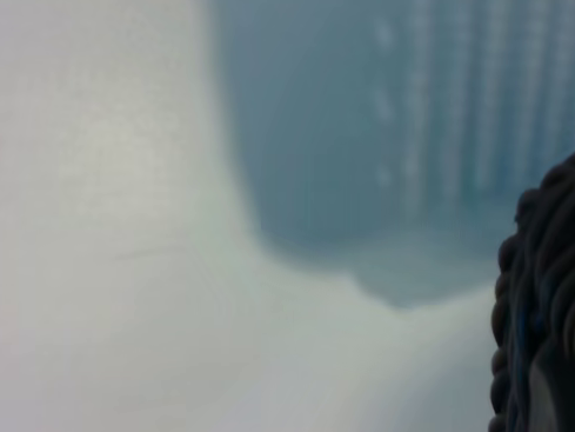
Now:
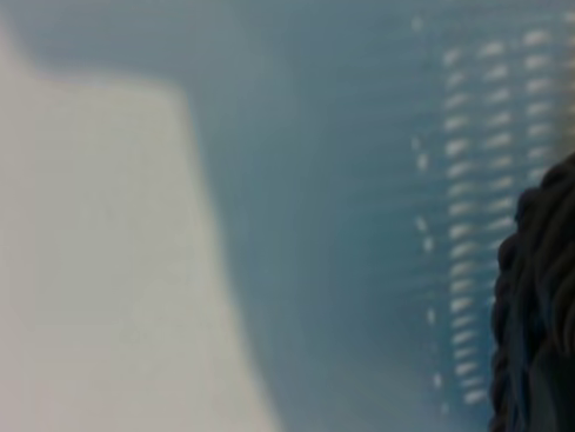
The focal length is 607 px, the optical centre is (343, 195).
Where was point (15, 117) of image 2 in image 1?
out of view
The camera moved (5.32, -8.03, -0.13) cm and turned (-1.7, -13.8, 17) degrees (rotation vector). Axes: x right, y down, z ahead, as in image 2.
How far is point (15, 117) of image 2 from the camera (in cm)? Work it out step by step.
Match in image 1: out of view, so can't triangulate
Depth by eye ≈ 14.1 cm
